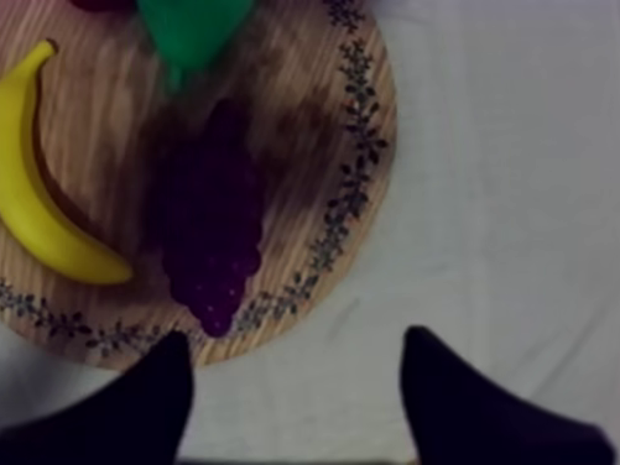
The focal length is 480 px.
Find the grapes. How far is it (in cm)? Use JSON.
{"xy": [212, 223], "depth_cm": 23.9}
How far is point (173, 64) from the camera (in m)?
0.242
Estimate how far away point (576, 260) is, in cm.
36.5
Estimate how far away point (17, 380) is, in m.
0.272
